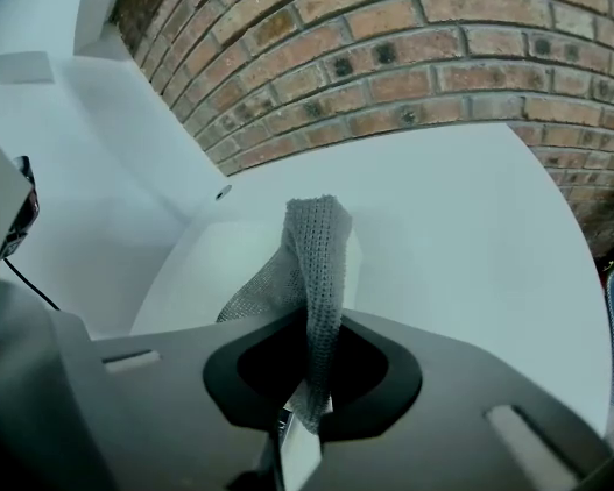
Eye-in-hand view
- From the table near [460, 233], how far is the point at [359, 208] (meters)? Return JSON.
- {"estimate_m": 0.13}
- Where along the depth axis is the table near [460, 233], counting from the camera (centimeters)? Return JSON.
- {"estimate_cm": 15}
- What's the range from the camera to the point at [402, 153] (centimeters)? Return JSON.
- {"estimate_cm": 25}
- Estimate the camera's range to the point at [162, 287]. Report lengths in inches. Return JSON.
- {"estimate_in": 15}
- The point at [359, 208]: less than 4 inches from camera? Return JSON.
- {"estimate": false}
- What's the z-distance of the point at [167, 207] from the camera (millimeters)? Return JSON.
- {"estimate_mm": 478}
